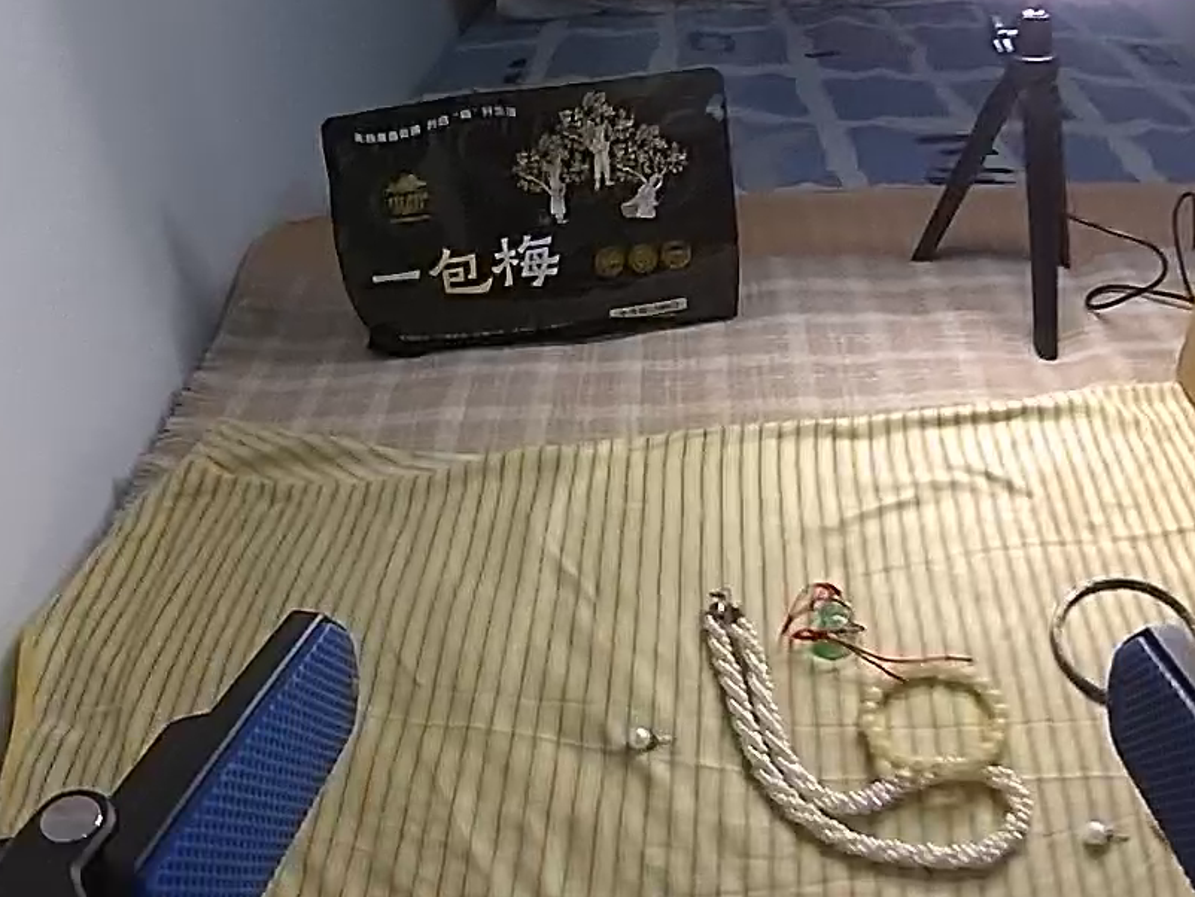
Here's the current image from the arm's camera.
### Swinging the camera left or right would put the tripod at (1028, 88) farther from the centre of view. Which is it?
left

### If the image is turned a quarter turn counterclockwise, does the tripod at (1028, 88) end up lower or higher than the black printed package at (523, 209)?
higher

